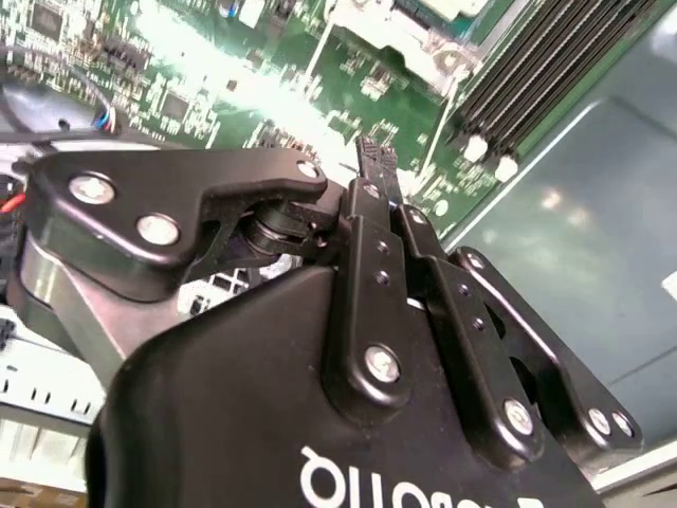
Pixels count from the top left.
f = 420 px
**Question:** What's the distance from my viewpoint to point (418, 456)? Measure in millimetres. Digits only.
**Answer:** 66

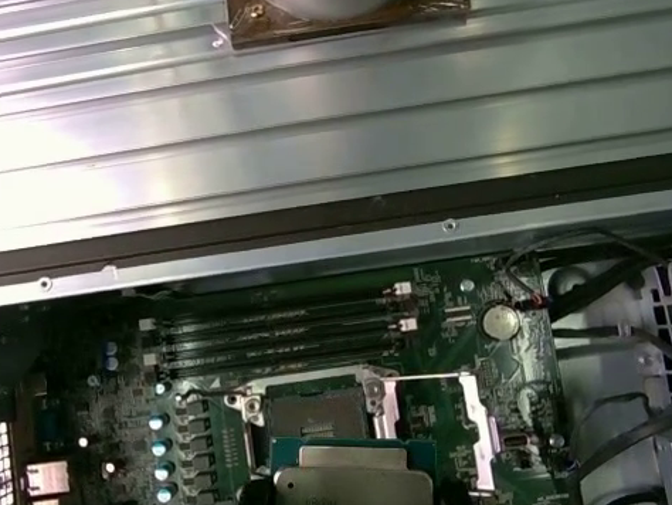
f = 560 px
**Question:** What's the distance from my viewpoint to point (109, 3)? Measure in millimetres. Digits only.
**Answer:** 382

